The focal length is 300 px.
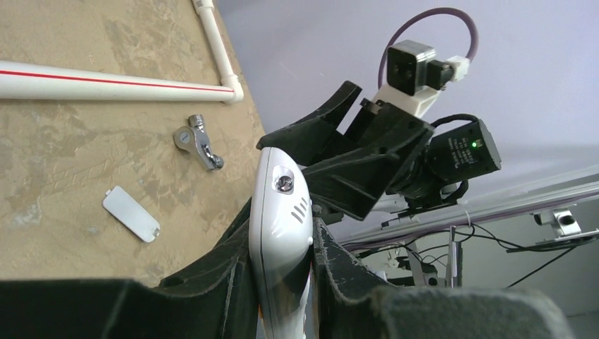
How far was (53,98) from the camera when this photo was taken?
0.237 metres

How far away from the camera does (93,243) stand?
0.246m

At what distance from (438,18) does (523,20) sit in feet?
0.597

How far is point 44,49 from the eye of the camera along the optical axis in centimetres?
25.2

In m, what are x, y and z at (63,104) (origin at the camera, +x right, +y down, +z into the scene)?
(-0.204, -0.057, 0.253)

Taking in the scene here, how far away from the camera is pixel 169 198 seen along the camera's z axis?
0.348 m

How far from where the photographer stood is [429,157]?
32.0 cm

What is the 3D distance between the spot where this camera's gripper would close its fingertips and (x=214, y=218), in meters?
0.303

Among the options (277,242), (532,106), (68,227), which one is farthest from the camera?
(532,106)

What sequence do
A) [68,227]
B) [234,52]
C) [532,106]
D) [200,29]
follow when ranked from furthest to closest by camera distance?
[532,106] → [234,52] → [200,29] → [68,227]

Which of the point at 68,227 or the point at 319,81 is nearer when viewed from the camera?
the point at 68,227

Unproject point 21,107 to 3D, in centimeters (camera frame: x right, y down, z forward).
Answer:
(-20.9, -4.8, 22.2)

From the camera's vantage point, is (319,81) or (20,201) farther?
(319,81)

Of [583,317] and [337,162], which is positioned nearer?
[337,162]

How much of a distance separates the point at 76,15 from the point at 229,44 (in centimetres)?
39.7

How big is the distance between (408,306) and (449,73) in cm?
28.1

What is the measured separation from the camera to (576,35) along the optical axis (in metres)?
0.664

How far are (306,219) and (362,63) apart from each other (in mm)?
693

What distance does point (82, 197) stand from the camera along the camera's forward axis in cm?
24.7

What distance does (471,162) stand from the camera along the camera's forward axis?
0.976 feet

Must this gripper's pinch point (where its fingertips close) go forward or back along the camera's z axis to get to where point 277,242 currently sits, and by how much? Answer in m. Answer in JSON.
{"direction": "back", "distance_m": 0.054}

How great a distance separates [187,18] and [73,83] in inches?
13.06

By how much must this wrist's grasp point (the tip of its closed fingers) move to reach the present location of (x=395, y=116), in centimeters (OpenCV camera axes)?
(9.0, -7.4, 12.5)

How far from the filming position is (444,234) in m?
0.788

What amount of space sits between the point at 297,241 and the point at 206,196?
34.9cm

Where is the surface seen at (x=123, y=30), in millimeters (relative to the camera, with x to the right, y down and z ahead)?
(-211, -166, 351)

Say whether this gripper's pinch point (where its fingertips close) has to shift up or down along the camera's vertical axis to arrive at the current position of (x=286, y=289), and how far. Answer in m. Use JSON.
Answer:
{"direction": "down", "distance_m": 0.018}
